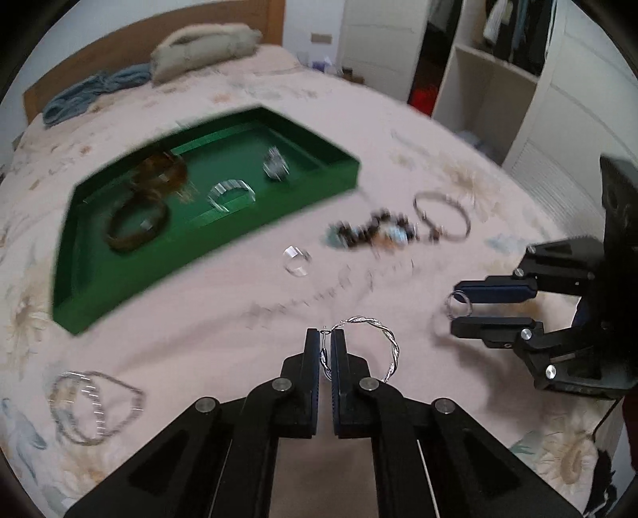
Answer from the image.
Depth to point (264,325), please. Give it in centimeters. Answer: Somewhere near 14.4 centimeters.
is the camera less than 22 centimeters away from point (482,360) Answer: Yes
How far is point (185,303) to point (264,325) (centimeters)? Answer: About 5.7 centimeters, straight-line.
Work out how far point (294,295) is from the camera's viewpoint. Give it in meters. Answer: Somewhere near 0.158 meters.
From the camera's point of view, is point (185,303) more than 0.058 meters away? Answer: Yes
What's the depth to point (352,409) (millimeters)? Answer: That's 71 millimeters.
